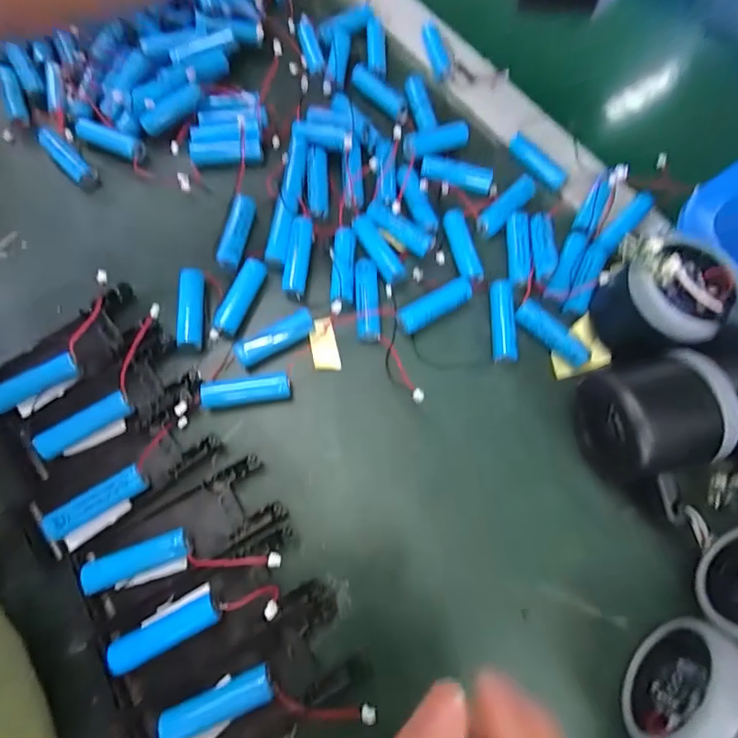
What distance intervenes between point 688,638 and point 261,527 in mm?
206

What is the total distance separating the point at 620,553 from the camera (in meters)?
0.248

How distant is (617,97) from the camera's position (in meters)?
0.688

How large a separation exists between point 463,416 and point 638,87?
0.658 metres

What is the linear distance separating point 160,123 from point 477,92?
0.782 ft

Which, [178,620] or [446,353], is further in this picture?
[446,353]

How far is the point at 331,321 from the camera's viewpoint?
279 mm

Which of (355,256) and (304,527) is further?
(355,256)

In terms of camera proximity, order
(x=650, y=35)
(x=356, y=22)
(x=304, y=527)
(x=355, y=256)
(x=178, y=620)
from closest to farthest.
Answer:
(x=178, y=620) → (x=304, y=527) → (x=355, y=256) → (x=356, y=22) → (x=650, y=35)

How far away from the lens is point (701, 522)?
8.83 inches

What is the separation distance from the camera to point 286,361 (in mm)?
278

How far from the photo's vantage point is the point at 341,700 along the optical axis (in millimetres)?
210

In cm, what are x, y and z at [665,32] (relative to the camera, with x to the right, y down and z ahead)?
(37.0, -41.9, 57.8)

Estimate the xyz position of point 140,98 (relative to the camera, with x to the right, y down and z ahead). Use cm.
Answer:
(-16.0, -18.9, 32.4)

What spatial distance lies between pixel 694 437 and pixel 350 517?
0.183 meters

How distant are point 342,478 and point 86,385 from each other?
6.31 inches

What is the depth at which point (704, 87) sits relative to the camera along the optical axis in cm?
63.9

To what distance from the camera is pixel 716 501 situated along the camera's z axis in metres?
0.255

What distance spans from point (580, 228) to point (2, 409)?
36.2 centimetres

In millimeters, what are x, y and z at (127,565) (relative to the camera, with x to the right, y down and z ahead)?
(-118, 96, 227)

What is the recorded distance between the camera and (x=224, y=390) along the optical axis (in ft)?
0.864

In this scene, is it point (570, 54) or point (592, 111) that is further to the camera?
point (592, 111)

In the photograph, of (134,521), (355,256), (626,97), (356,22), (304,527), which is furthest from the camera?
(626,97)
